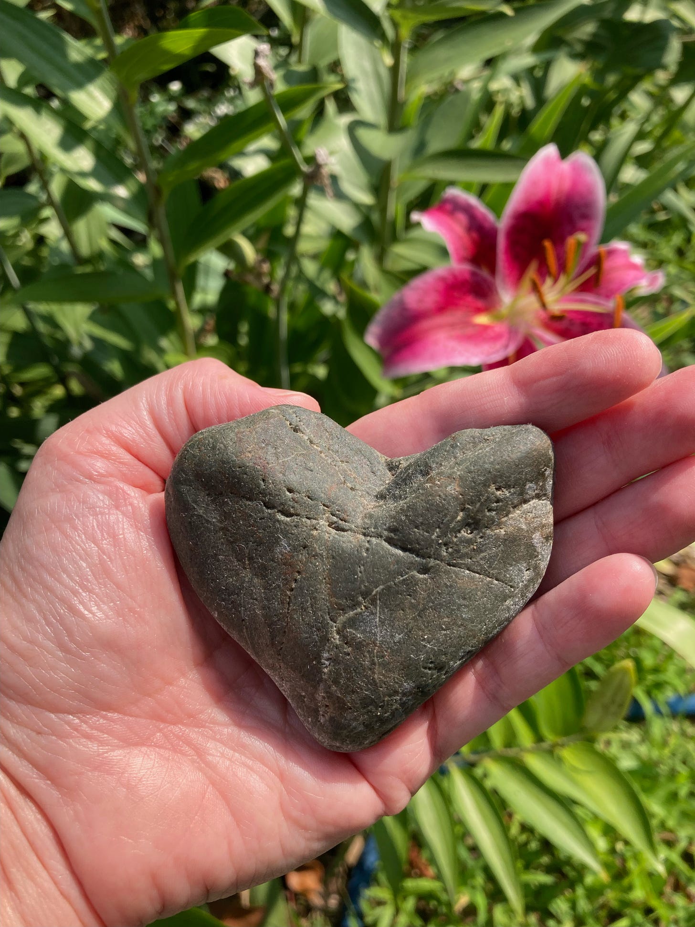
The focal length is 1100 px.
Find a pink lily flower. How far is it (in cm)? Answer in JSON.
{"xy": [511, 275], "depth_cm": 60.1}
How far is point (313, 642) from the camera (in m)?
0.495
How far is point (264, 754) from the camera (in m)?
0.509
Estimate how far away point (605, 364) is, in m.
0.498
